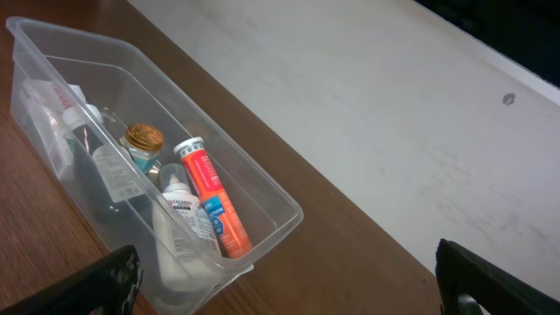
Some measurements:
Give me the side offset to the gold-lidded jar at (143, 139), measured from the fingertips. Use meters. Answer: 0.151 meters left
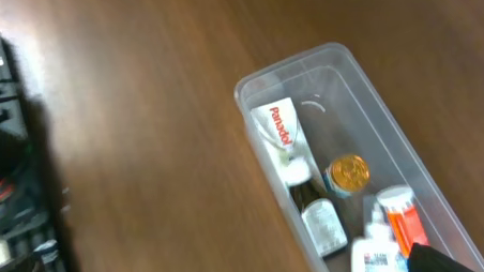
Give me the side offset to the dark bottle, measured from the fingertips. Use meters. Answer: 0.106 meters right
